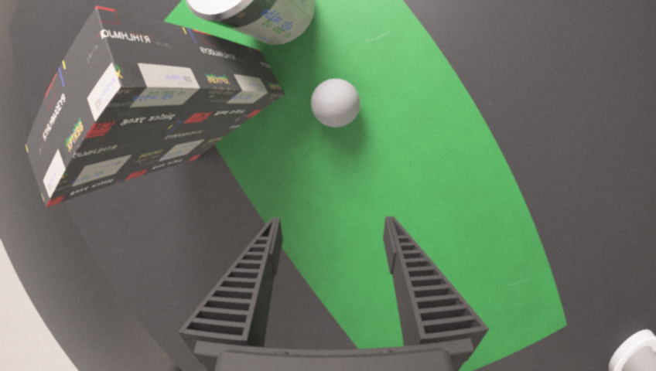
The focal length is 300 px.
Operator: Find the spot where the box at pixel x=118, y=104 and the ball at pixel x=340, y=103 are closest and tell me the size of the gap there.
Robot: roughly 4 cm
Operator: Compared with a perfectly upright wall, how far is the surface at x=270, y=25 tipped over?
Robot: roughly 0 degrees
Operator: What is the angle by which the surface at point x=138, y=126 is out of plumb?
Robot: roughly 0 degrees
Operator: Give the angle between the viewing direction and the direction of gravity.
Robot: roughly 20 degrees
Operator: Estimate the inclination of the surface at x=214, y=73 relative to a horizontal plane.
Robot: roughly 90 degrees
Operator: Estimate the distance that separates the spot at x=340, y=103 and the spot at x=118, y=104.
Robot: roughly 17 cm
